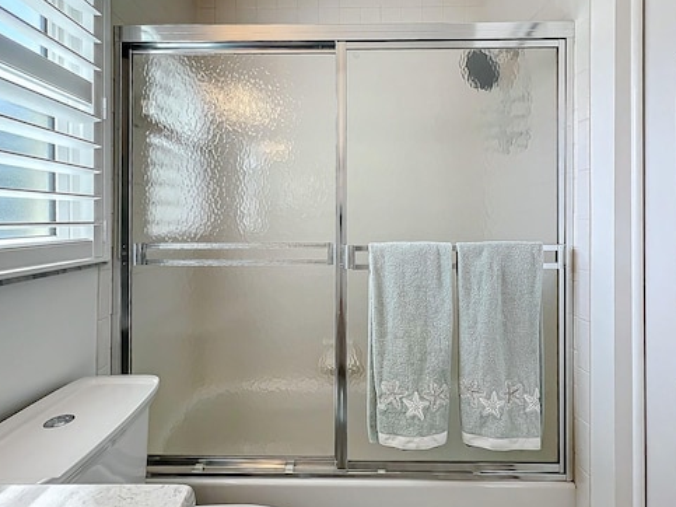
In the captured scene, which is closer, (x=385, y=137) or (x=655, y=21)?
(x=655, y=21)

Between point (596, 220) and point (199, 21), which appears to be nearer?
point (596, 220)

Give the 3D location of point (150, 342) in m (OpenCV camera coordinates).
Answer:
(-0.59, 0.28, 1.54)

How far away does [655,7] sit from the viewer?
1.12 m

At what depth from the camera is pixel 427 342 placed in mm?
1420

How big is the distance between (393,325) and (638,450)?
26.4 inches

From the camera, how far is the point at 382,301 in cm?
142

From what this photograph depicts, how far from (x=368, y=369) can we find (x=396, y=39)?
3.24 ft

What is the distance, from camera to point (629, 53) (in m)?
1.19

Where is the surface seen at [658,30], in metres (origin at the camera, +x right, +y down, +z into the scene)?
(0.75, -0.52, 1.12)

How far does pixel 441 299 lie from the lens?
1410 mm

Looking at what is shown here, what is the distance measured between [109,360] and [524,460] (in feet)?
4.20

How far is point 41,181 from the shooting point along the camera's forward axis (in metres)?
1.16

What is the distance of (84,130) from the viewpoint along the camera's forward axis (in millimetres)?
1287

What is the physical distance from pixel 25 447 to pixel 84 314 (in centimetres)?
48

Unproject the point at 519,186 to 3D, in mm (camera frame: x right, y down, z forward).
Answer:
(551, -203, 1463)

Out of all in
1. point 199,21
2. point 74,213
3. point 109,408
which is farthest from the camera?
point 199,21

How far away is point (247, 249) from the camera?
1497 mm

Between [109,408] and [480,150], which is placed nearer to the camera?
[109,408]

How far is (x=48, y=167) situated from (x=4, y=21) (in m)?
0.30

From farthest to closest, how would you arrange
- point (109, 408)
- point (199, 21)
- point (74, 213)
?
point (199, 21) > point (74, 213) > point (109, 408)

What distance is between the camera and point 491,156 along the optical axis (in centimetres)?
146

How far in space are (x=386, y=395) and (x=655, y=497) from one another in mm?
681
